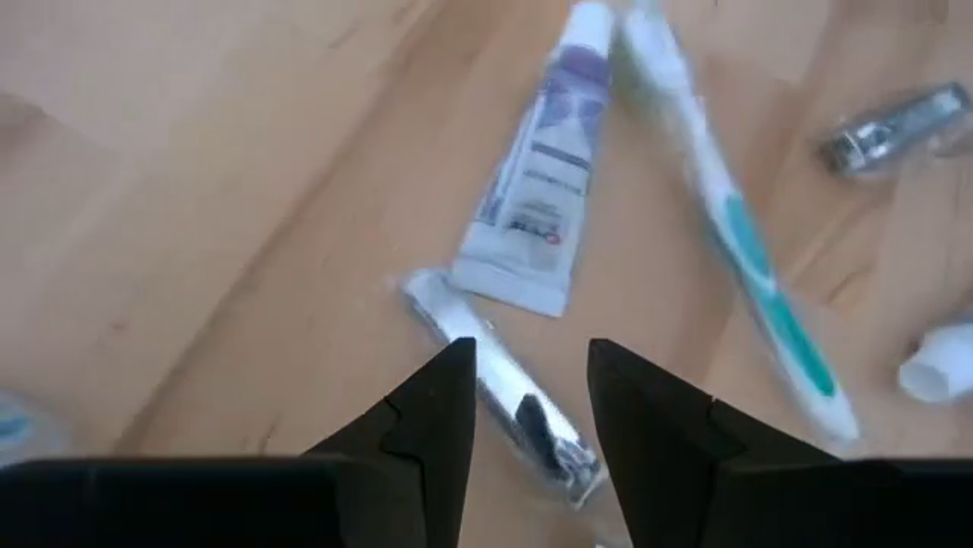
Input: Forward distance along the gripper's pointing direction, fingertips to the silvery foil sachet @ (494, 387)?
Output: 23mm
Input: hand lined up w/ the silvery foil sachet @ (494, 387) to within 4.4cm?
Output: Yes
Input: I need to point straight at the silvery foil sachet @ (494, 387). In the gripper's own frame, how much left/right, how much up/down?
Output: 9mm left, 21mm down
